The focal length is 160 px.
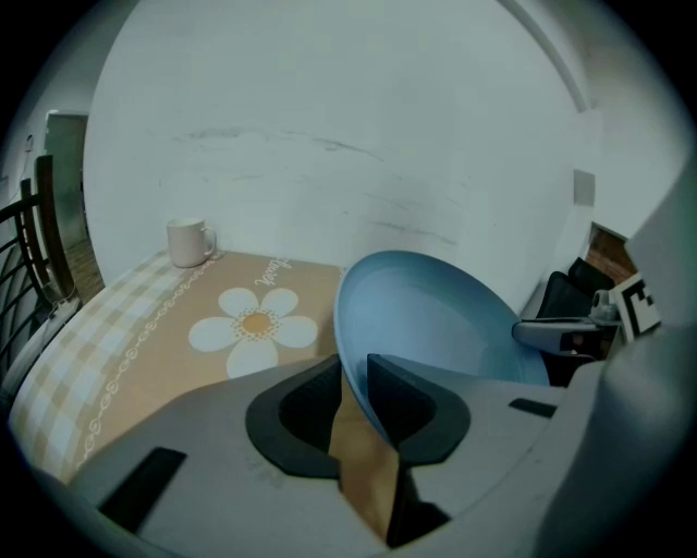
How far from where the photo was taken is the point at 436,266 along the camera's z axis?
19.8cm

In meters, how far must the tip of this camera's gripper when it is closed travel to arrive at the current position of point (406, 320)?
0.064

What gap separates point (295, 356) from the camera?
0.185 meters

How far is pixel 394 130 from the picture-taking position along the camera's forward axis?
0.299m

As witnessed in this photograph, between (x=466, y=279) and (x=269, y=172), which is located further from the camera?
(x=269, y=172)

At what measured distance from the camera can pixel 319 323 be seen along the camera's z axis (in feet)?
0.807

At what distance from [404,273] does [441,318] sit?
68mm

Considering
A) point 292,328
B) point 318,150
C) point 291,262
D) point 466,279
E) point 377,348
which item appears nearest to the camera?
point 377,348

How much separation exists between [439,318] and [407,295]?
4.6 cm

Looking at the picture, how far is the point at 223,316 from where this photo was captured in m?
0.201

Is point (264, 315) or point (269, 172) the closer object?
point (264, 315)

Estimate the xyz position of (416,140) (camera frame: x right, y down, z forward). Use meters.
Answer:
(0.155, -0.332, 0.314)

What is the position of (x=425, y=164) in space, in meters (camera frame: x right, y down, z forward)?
(0.183, -0.285, 0.346)

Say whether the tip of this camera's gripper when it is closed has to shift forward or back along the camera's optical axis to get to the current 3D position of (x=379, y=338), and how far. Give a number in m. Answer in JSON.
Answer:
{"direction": "forward", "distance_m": 0.027}

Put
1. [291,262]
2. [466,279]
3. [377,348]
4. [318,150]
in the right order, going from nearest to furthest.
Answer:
[377,348] < [466,279] < [318,150] < [291,262]

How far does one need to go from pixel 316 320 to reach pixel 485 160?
629 millimetres

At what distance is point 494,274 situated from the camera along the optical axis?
58.0 centimetres

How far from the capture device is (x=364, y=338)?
0.131 m

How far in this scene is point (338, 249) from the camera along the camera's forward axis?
0.416m

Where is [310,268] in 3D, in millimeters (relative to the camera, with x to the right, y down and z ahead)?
(-100, -20, 390)

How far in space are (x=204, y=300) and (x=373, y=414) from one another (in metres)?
0.287

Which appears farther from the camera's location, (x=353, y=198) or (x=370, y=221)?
(x=370, y=221)

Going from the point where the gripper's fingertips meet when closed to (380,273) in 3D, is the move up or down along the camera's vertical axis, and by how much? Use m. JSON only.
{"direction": "up", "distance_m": 0.058}

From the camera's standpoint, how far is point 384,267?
0.586ft

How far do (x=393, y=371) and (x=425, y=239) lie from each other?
0.443 m

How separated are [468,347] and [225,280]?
1.295 ft

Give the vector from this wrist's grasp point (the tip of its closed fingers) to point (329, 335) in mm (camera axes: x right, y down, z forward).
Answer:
(-41, 32, 121)
